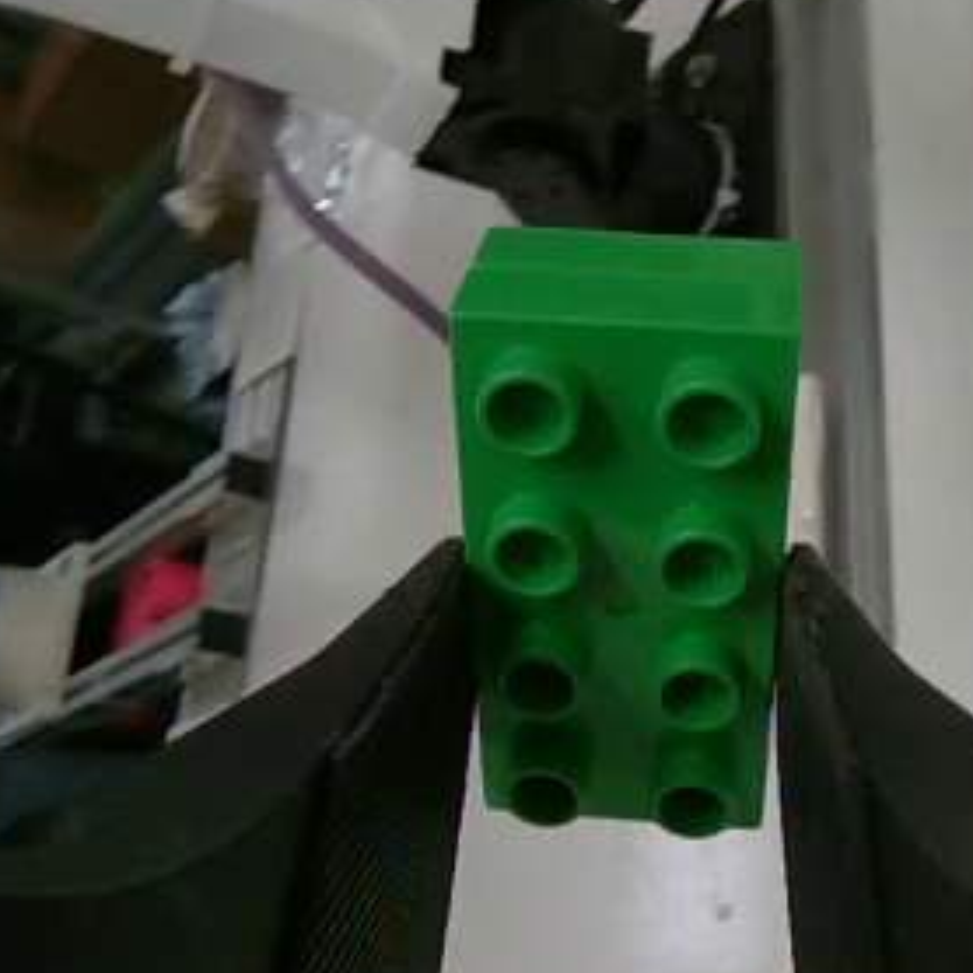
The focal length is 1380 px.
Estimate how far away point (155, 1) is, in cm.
45.5
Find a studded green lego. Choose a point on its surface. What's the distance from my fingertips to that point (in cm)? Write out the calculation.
Where the fingertips would meet: pixel (632, 569), depth: about 14.9 cm
Studded green lego: pixel (624, 362), depth: about 12.2 cm
Forward = object depth - fingertip depth = 12.2 - 14.9 = -2.7 cm
Right of the fingertips: about 0.0 cm
Down from the fingertips: about -2.1 cm
Distance = sqrt(forward^2 + right^2 + down^2) = sqrt((-2.7)^2 + 0.0^2 + (-2.1)^2) = 3.4 cm
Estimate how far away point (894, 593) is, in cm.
46.6
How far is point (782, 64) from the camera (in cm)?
60.2
